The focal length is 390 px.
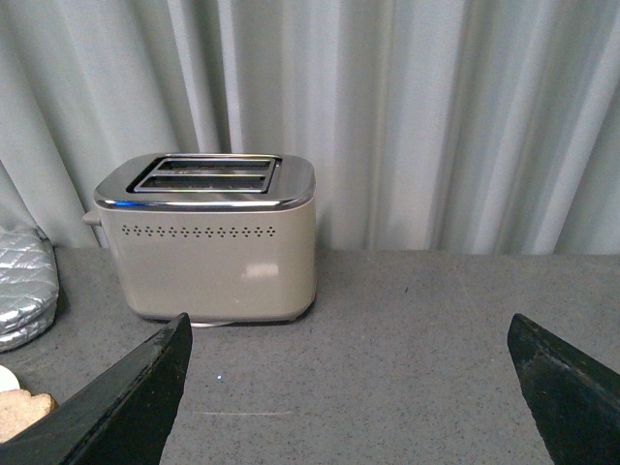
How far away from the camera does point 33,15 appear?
1.681 ft

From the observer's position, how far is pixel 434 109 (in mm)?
539

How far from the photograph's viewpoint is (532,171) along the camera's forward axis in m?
0.613

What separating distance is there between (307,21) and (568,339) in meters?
0.533

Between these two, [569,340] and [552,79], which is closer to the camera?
[569,340]

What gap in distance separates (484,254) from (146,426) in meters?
0.661

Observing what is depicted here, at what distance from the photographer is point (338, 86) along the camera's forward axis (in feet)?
1.742

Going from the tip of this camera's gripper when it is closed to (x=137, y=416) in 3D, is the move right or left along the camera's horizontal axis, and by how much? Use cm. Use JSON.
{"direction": "left", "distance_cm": 4.1}

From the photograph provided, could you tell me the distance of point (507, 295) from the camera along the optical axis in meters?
0.554

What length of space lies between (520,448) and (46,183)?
71.4 cm

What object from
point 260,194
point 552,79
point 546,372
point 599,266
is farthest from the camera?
point 599,266

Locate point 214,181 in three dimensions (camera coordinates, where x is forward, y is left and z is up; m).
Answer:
(0.449, 0.112, 0.065)

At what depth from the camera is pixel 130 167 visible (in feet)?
1.593

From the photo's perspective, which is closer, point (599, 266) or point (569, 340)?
point (569, 340)

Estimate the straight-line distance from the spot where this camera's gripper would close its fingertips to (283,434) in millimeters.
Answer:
321

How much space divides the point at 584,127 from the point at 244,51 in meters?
0.489

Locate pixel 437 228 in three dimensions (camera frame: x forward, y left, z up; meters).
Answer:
(0.665, -0.219, 0.016)

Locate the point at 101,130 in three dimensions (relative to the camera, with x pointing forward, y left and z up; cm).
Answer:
(57.9, 31.7, 16.2)

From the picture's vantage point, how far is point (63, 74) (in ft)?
1.824

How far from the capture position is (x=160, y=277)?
45.5 centimetres

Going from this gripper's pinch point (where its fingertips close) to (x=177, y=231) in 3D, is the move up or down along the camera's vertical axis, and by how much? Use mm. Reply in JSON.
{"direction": "up", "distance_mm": 29}

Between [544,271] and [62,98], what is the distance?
792 millimetres

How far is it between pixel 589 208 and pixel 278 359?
563mm

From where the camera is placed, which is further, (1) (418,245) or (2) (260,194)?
(1) (418,245)

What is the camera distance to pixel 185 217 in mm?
406

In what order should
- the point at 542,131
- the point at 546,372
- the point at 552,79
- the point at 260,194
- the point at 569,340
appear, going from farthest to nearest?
the point at 542,131 > the point at 552,79 > the point at 569,340 > the point at 260,194 > the point at 546,372

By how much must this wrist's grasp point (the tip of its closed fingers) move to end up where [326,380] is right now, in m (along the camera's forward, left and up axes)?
(0.327, -0.010, -0.136)
